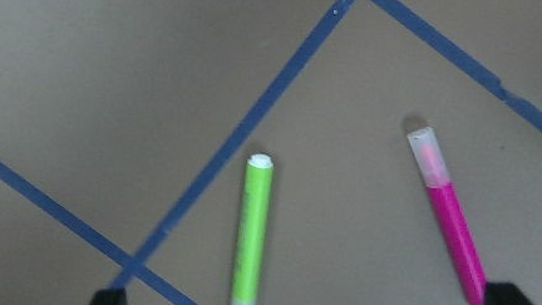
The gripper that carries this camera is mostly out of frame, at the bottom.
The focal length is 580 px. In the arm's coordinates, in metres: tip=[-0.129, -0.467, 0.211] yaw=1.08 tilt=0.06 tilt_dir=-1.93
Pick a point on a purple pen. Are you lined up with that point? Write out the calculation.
Purple pen: pixel (447, 207)
Spot straight below the gripper: (297, 139)
Offset right in the image ~ 0.092 m
Offset up in the image ~ -0.042 m
Image right, in the arm's axes = (cos(yaw), sin(yaw)) = (cos(1.08), sin(1.08)) = (0.471, 0.882)
Image up, in the arm's axes = (-sin(yaw), cos(yaw)) = (-0.882, 0.471)
Move = offset right * image right + offset up * image up = 0.092 * (0.471, 0.882) + (-0.042) * (-0.882, 0.471) = (0.080, 0.061) m
Goal = tip + move = (-0.129, -0.467) + (0.080, 0.061) = (-0.049, -0.406) m
Length of the move = sqrt(0.080**2 + 0.061**2) = 0.101 m
Lined up (within 0.02 m)? 0.101 >= 0.02, so no
